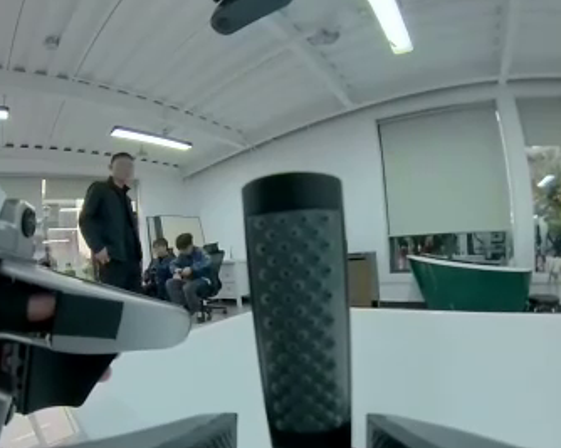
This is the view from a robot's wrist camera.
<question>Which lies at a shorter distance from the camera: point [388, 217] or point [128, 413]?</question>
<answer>point [128, 413]</answer>
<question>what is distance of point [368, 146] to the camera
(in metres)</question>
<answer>3.2 m</answer>
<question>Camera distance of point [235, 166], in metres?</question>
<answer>4.4 m</answer>
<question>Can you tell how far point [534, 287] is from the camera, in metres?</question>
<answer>1.9 m</answer>
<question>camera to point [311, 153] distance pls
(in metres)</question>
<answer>3.7 m</answer>
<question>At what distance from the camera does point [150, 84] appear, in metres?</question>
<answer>2.7 m</answer>
